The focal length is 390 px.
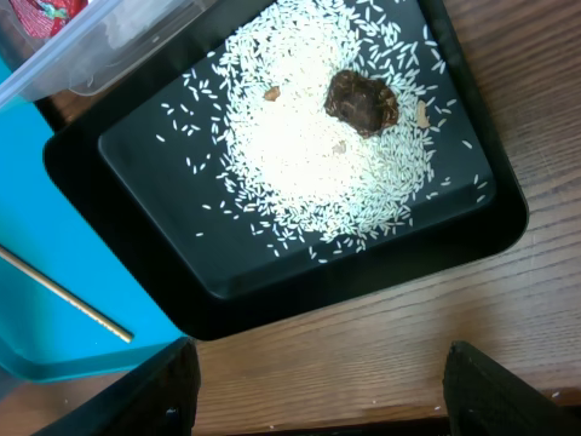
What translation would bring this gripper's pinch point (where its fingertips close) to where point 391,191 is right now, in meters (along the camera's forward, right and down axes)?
(0.159, 0.059, -0.052)

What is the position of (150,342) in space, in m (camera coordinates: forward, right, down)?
(0.411, -0.142, 0.126)

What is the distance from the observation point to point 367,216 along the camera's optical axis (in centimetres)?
26.8

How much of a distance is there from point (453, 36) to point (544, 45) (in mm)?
47

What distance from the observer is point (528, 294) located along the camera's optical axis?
0.262 metres

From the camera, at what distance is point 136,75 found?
0.827 feet

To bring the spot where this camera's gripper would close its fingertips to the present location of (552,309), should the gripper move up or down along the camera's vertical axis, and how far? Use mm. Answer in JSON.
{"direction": "down", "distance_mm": 30}

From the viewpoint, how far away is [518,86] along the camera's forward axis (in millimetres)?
205

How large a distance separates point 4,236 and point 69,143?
18.2 centimetres

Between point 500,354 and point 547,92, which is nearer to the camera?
point 547,92

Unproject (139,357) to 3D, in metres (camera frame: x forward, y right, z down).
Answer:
(0.418, -0.155, 0.145)

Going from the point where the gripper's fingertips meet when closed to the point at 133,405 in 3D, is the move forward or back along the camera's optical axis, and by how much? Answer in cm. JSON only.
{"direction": "back", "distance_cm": 2.8}

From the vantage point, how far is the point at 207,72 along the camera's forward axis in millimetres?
253

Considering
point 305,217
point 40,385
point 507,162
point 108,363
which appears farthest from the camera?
point 40,385

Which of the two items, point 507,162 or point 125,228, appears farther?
point 125,228

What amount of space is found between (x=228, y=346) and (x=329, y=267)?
0.155m

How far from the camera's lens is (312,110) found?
0.242 meters

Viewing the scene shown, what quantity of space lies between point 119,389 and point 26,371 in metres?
0.536

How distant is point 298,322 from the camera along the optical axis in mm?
342

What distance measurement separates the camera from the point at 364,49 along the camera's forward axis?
0.711 feet

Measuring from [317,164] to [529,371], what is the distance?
0.232 meters

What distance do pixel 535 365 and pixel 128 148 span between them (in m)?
0.350

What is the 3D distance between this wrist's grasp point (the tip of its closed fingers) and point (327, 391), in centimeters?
31.2

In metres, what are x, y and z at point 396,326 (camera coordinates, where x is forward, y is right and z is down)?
(0.311, 0.086, 0.087)

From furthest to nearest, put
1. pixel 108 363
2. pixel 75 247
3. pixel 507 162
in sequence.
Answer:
pixel 108 363 > pixel 75 247 > pixel 507 162

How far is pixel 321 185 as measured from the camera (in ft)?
0.875

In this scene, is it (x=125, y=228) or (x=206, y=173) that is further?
(x=125, y=228)
